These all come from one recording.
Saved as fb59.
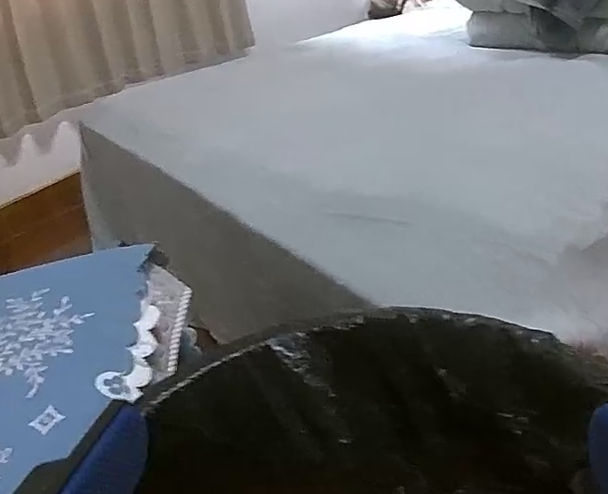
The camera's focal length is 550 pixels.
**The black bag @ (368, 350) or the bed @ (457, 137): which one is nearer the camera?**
The black bag

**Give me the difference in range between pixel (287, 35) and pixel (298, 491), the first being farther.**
224.8 centimeters

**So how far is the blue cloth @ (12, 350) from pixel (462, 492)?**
41.4 centimeters

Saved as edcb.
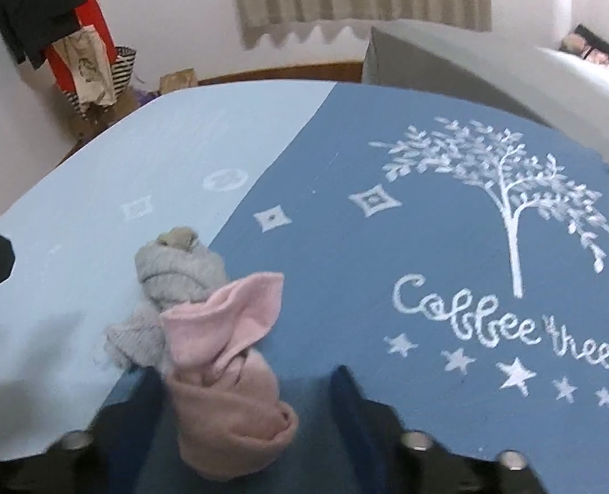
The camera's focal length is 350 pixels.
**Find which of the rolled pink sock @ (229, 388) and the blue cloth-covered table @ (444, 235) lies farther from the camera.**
The blue cloth-covered table

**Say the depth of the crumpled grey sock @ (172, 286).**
12.4 centimeters

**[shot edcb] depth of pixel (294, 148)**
27.3 centimeters

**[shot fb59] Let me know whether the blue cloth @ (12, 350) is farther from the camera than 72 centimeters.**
No

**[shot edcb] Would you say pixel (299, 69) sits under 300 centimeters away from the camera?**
Yes

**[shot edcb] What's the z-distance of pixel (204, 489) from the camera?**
9.6 centimeters

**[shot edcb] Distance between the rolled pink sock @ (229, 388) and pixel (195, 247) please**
6.4 centimeters

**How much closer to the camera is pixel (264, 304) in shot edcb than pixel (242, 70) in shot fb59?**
154.5 centimeters

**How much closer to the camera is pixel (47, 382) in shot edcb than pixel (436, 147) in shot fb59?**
64.2 centimeters

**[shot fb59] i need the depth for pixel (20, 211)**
212.3 centimeters

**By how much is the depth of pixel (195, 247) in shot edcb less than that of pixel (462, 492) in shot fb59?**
21.0 centimeters

